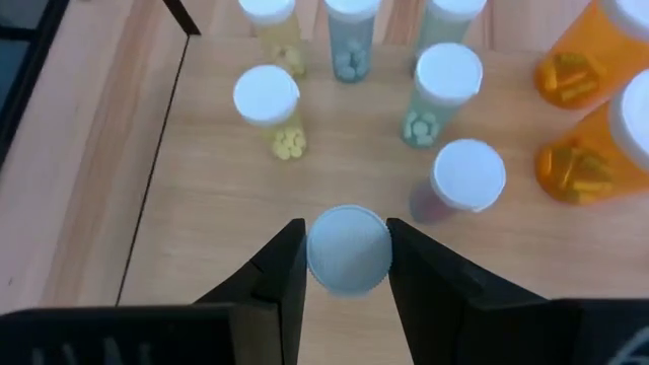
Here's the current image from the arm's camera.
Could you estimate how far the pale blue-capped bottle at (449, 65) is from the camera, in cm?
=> 13.4cm
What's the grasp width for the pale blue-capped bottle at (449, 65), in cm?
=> 2.1cm
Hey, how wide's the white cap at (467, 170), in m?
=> 0.025m
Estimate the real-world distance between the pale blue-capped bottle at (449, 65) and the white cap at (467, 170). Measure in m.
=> 0.045m
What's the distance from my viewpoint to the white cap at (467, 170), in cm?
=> 12.2cm
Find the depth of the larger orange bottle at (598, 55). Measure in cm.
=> 15.2cm
